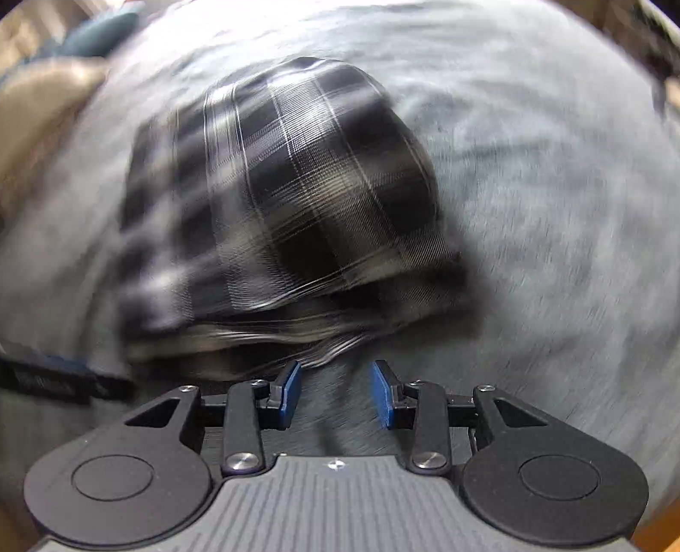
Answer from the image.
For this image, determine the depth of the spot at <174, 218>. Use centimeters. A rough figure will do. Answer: Its depth is about 23 centimeters.
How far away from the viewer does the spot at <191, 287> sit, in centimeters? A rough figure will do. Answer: Close to 20 centimeters.
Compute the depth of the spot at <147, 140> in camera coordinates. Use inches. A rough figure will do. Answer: Looks like 11 inches.
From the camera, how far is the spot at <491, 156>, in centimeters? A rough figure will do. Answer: Depth: 25 centimeters.
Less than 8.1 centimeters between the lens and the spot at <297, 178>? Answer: no
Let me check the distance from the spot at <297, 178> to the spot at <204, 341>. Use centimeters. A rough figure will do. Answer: Straight line: 13 centimeters.
